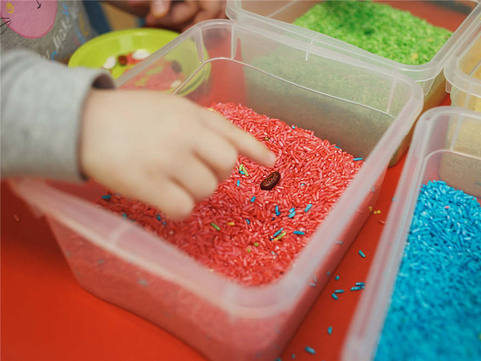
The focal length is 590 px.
deeper of the clear plastic bin at [420, 169] and the bowl with small items at [134, 53]	the bowl with small items
more distant: the green plastic bowl at [139, 42] or the sensory bin at [254, 211]	the green plastic bowl
